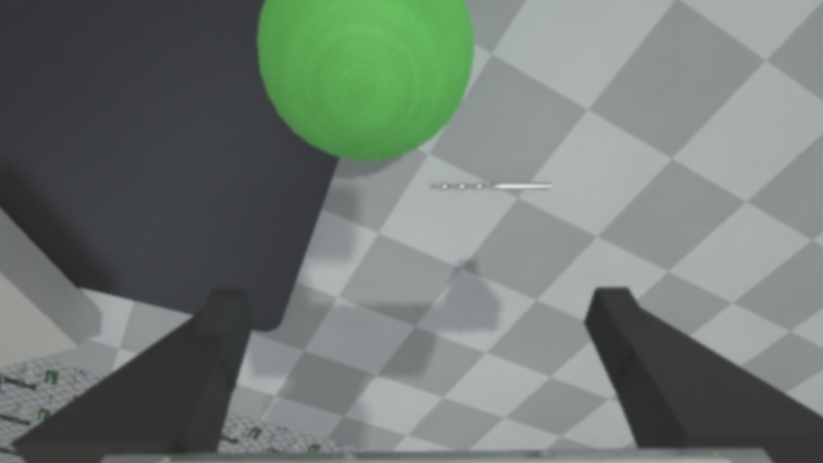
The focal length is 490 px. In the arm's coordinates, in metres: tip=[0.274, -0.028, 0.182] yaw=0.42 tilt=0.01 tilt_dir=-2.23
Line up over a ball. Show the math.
Ball: pixel (366, 45)
Spot straight below the gripper: (408, 144)
Offset right in the picture ≈ -0.014 m
Offset up in the picture ≈ 0.059 m
Picture right, in the arm's axes = (cos(yaw), sin(yaw)) = (cos(0.42), sin(0.42)) = (0.913, 0.408)
Picture up, in the arm's axes = (-sin(yaw), cos(yaw)) = (-0.408, 0.913)
Move = offset right × picture right + offset up × picture up = -0.014 × (0.913, 0.408) + 0.059 × (-0.408, 0.913) = (-0.037, 0.048) m
Goal = tip + move = (0.274, -0.028) + (-0.037, 0.048) = (0.237, 0.020) m
Length of the move = √((-0.037)² + 0.048²) = 0.061 m
Lined up to begin with (within 0.02 m)? 0.061 ≥ 0.02, so no
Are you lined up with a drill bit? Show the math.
Drill bit: pixel (497, 186)
Spot straight below the gripper: (408, 144)
Offset right in the picture ≈ 0.041 m
Offset up in the picture ≈ -0.019 m
Picture right, in the arm's axes = (cos(yaw), sin(yaw)) = (cos(0.42), sin(0.42)) = (0.913, 0.408)
Picture up, in the arm's axes = (-sin(yaw), cos(yaw)) = (-0.408, 0.913)
Move = offset right × picture right + offset up × picture up = 0.041 × (0.913, 0.408) + (-0.019) × (-0.408, 0.913) = (0.045, -0.001) m
Goal = tip + move = (0.274, -0.028) + (0.045, -0.001) = (0.319, -0.029) m
Length of the move = √(0.045² + (-0.001)²) = 0.045 m
Lined up (within 0.02 m)? 0.045 ≥ 0.02, so no
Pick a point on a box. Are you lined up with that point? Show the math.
Box: pixel (9, 293)
Spot straight below the gripper: (408, 144)
Offset right in the picture ≈ -0.181 m
Offset up in the picture ≈ -0.063 m
Picture right, in the arm's axes = (cos(yaw), sin(yaw)) = (cos(0.42), sin(0.42)) = (0.913, 0.408)
Picture up, in the arm's axes = (-sin(yaw), cos(yaw)) = (-0.408, 0.913)
Move = offset right × picture right + offset up × picture up = -0.181 × (0.913, 0.408) + (-0.063) × (-0.408, 0.913) = (-0.140, -0.131) m
Goal = tip + move = (0.274, -0.028) + (-0.140, -0.131) = (0.134, -0.159) m
Length of the move = √((-0.140)² + (-0.131)²) = 0.192 m
Lined up (within 0.02 m)? 0.192 ≥ 0.02, so no
